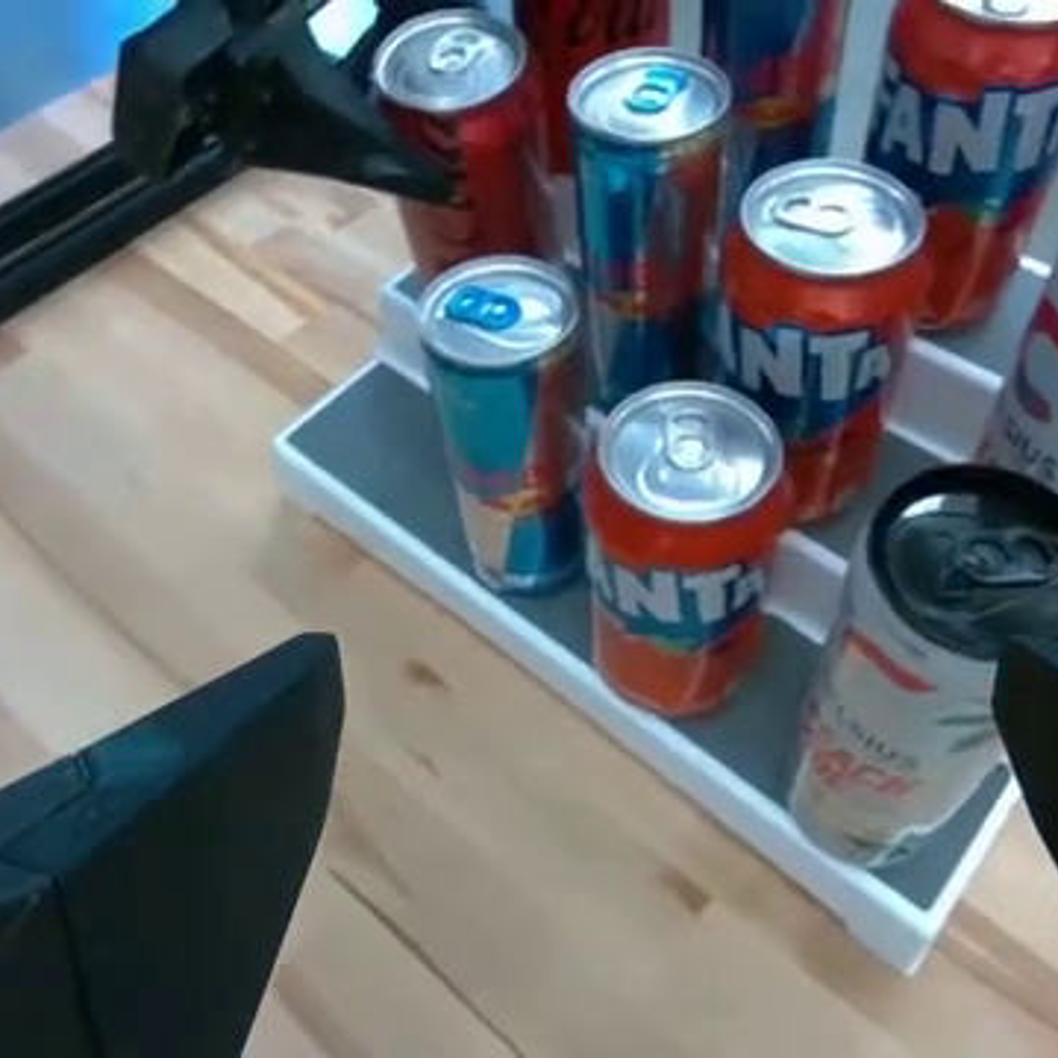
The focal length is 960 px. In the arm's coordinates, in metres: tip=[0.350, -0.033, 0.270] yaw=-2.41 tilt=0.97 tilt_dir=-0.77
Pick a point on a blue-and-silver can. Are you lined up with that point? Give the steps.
Blue-and-silver can: pixel (650, 98)
Spot straight below the gripper: (715, 1027)
Offset right in the picture ≈ -0.004 m
Offset up in the picture ≈ 0.238 m
Picture right, in the arm's axes = (cos(yaw), sin(yaw)) = (cos(-2.41), sin(-2.41)) = (-0.744, -0.668)
Picture up, in the arm's axes = (-sin(yaw), cos(yaw)) = (0.668, -0.744)
Move = offset right * picture right + offset up * picture up = -0.004 * (-0.744, -0.668) + 0.238 * (0.668, -0.744) = (0.162, -0.174) m
New position = tip + move = (0.350, -0.033) + (0.162, -0.174) = (0.512, -0.207) m
Length of the move = sqrt(0.162^2 + (-0.174)^2) = 0.238 m
Lined up (within 0.02 m)? 0.238 >= 0.02, so no
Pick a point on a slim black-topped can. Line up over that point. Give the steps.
Slim black-topped can: pixel (977, 562)
Spot straight below the gripper: (715, 1027)
Offset right in the picture ≈ 0.066 m
Offset up in the picture ≈ 0.071 m
Picture right, in the arm's axes = (cos(yaw), sin(yaw)) = (cos(-2.41), sin(-2.41)) = (-0.744, -0.668)
Picture up, in the arm's axes = (-sin(yaw), cos(yaw)) = (0.668, -0.744)
Move = offset right * picture right + offset up * picture up = 0.066 * (-0.744, -0.668) + 0.071 * (0.668, -0.744) = (-0.002, -0.097) m
New position = tip + move = (0.350, -0.033) + (-0.002, -0.097) = (0.348, -0.130) m
Length of the move = sqrt((-0.002)^2 + (-0.097)^2) = 0.097 m
Lined up before the move (within 0.02 m)? 0.097 >= 0.02, so no
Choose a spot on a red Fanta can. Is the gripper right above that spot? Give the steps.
Red Fanta can: pixel (991, 63)
Spot straight below the gripper: (715, 1027)
Offset right in the picture ≈ 0.097 m
Offset up in the picture ≈ 0.222 m
Picture right, in the arm's axes = (cos(yaw), sin(yaw)) = (cos(-2.41), sin(-2.41)) = (-0.744, -0.668)
Picture up, in the arm's axes = (-sin(yaw), cos(yaw)) = (0.668, -0.744)
Move = offset right * picture right + offset up * picture up = 0.097 * (-0.744, -0.668) + 0.222 * (0.668, -0.744) = (0.076, -0.230) m
New position = tip + move = (0.350, -0.033) + (0.076, -0.230) = (0.426, -0.263) m
Length of the move = sqrt(0.076^2 + (-0.230)^2) = 0.242 m
Lined up (within 0.02 m)? 0.242 >= 0.02, so no
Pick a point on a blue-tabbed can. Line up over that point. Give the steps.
Blue-tabbed can: pixel (501, 318)
Spot straight below the gripper: (715, 1027)
Offset right in the picture ≈ -0.054 m
Offset up in the picture ≈ 0.179 m
Picture right, in the arm's axes = (cos(yaw), sin(yaw)) = (cos(-2.41), sin(-2.41)) = (-0.744, -0.668)
Picture up, in the arm's axes = (-sin(yaw), cos(yaw)) = (0.668, -0.744)
Move = offset right * picture right + offset up * picture up = -0.054 * (-0.744, -0.668) + 0.179 * (0.668, -0.744) = (0.160, -0.097) m
New position = tip + move = (0.350, -0.033) + (0.160, -0.097) = (0.510, -0.130) m
Length of the move = sqrt(0.160^2 + (-0.097)^2) = 0.187 m
Lined up before the move (within 0.02 m)? 0.187 >= 0.02, so no
